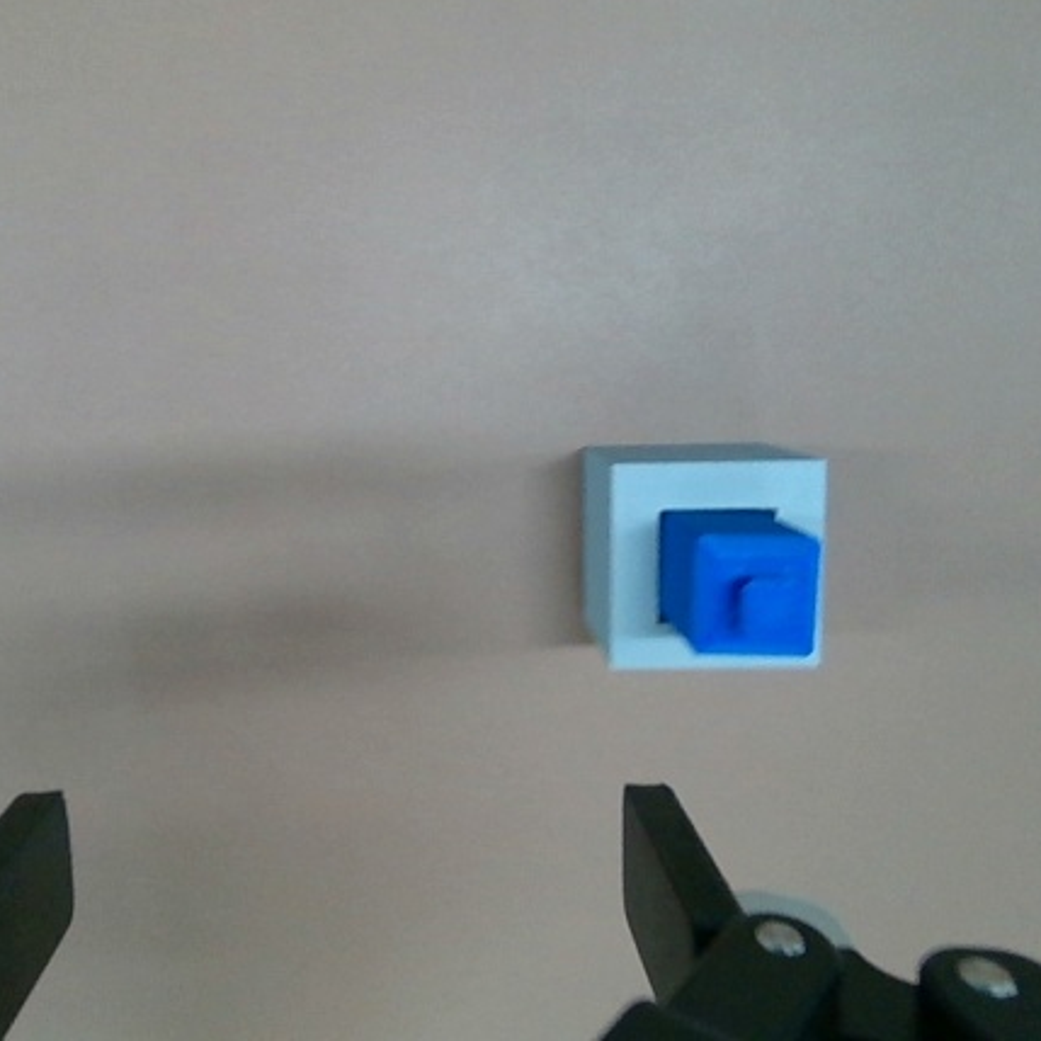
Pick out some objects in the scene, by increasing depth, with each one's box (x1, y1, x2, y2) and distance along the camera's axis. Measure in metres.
- blue block: [658, 510, 820, 658]; 0.347 m
- light blue box: [582, 444, 827, 670]; 0.399 m

